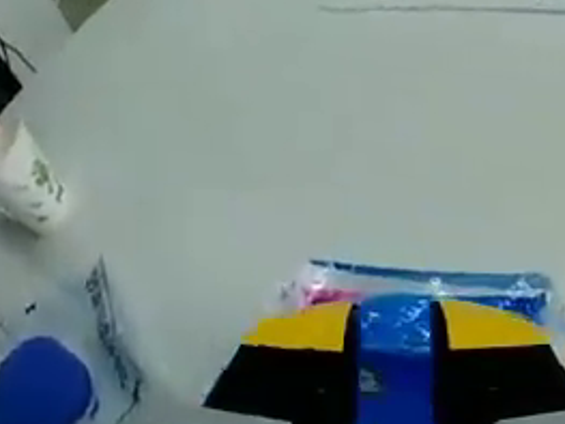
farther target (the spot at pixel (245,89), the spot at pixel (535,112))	The spot at pixel (245,89).
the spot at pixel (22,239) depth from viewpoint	37.6 centimetres.
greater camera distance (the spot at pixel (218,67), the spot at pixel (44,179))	The spot at pixel (218,67).
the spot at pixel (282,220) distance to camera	28.3 centimetres.
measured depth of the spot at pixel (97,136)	42.3 centimetres.
